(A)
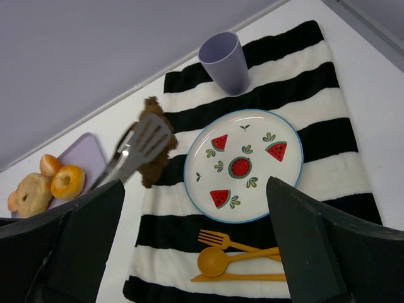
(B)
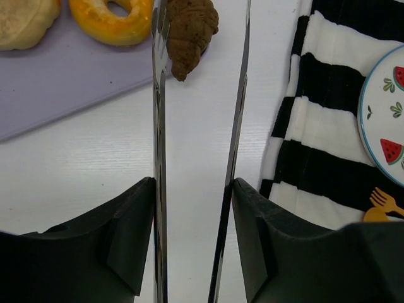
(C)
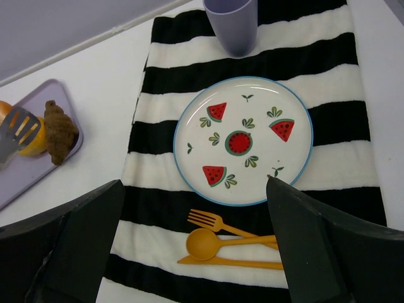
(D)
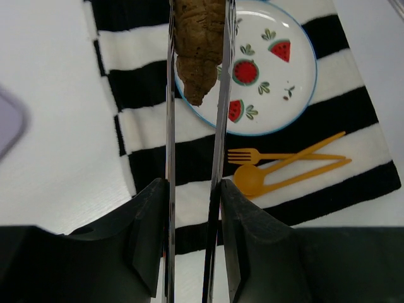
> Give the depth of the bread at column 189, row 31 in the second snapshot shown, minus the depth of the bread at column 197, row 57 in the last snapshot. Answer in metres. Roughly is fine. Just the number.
0.11
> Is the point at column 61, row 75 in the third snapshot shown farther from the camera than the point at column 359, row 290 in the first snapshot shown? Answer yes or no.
Yes
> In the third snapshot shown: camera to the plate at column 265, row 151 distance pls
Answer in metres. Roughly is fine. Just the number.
0.36
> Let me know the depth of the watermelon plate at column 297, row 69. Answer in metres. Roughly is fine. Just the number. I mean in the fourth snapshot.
0.36
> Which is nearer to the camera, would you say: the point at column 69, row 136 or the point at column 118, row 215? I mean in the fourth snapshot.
point at column 118, row 215
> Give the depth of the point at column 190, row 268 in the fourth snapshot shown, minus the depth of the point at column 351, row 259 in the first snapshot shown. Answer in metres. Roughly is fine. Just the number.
0.26
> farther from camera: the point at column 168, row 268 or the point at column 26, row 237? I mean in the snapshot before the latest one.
point at column 168, row 268
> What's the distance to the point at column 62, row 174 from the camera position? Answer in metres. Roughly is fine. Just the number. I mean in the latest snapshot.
0.32
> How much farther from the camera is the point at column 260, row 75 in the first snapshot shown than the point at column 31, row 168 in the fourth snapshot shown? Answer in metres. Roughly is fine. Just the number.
0.17
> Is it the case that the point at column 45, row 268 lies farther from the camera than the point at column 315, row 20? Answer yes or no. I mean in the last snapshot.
No
